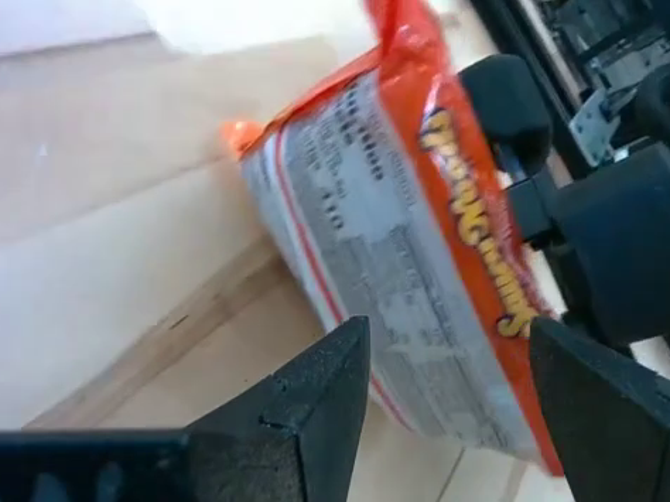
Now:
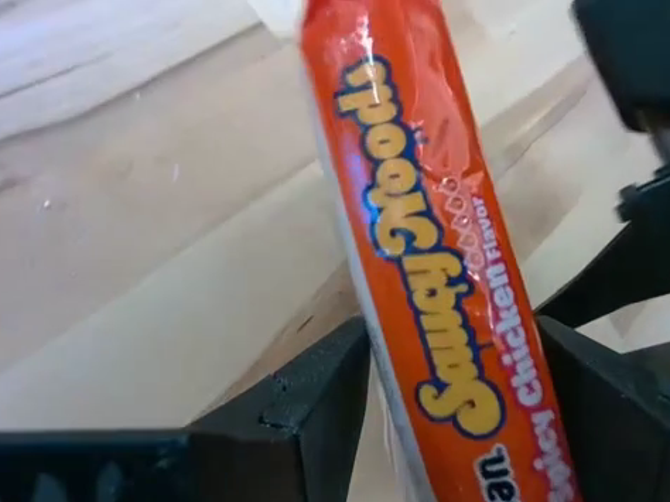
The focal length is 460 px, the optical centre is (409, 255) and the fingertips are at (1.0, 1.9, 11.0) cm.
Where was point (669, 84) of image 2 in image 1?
[510, 127]
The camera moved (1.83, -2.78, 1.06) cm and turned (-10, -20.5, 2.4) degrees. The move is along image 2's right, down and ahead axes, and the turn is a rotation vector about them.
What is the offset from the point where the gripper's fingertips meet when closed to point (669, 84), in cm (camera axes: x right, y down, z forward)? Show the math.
In image 1: (510, 127)
Lens distortion: small
Without the rotation = (510, 127) rotated by (10, 20.5, -2.4) degrees = (714, -6)
Parallax in y = -6 - 84 = -90 px
Pixels from centre = -6 - 255 = -261 px
Depth = (focal length * move down - pixels from centre * move ahead) / parallax = (460 * (-2.78) - (-261) * 1.06) / (-90) = (-1278.8 - (-276.66)) / (-90) = -1002.14 / (-90) = 11.1 cm
Right of the camera = (x - centre x) * depth / focal length = (669 - 409) * 11.1 / 460 = 6.3 cm
Down from the camera = (y - centre y) * depth / focal length = (84 - 255) * 11.1 / 460 = -4.1 cm
Offset = (right, down, depth) - fingertips = (6.3, -4.1, 11.1) - (1.0, 1.9, 11.0) = (5.3, -6.0, 0.1) cm
Between the fingers? no
